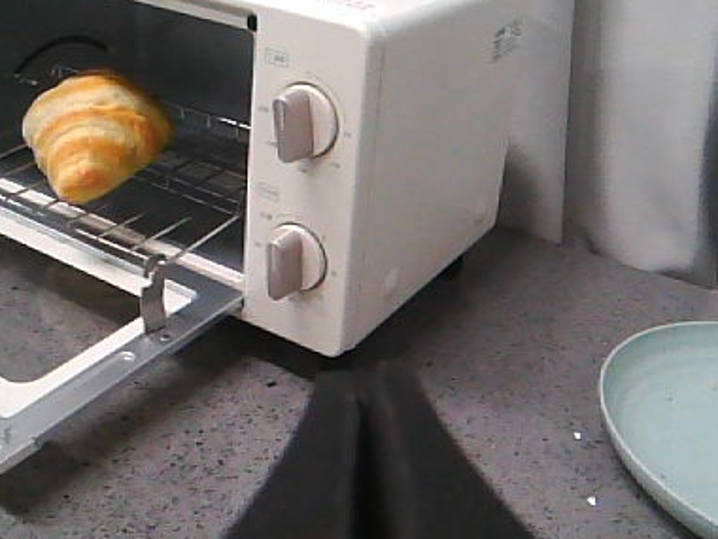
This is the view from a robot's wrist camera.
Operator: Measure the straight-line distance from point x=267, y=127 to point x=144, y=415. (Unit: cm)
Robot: roughly 16.0 cm
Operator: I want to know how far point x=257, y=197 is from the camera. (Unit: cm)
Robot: roughly 48.2 cm
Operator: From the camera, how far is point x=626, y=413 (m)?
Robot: roughly 0.509 m
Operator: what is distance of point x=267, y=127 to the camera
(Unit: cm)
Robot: roughly 46.1 cm
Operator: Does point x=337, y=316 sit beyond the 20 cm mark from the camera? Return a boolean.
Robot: true
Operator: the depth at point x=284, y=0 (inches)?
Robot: roughly 17.2 in
